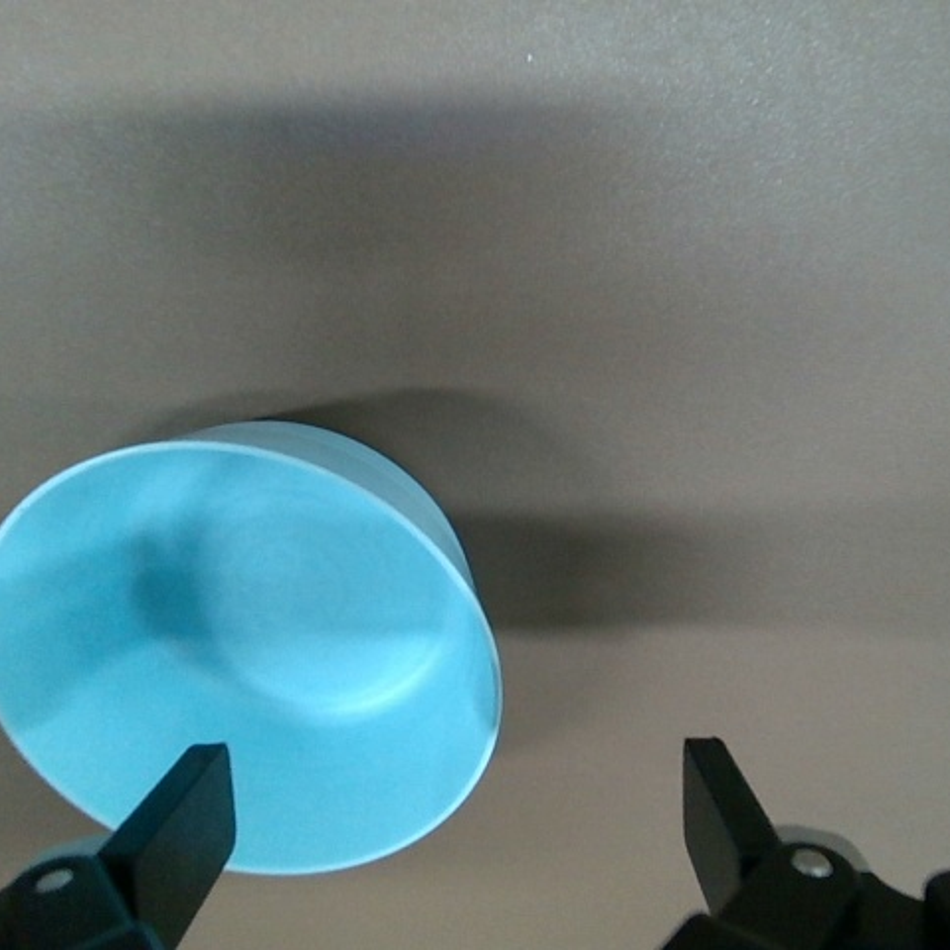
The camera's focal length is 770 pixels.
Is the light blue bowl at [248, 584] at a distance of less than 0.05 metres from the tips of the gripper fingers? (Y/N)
N
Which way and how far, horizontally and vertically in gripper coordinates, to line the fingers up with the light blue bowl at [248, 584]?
0.062 metres to the left and 0.024 metres up
